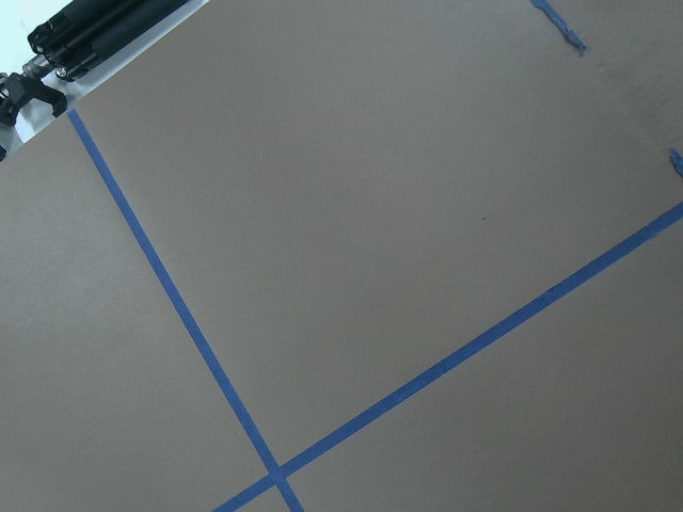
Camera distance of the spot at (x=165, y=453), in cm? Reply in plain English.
That's 43.1 cm.
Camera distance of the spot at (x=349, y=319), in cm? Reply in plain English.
That's 41.6 cm.
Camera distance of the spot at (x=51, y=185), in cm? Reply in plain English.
That's 48.5 cm.
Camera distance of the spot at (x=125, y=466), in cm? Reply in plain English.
That's 43.7 cm.
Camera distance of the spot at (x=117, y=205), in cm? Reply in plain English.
That's 46.9 cm.
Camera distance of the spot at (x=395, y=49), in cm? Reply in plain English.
That's 43.4 cm.
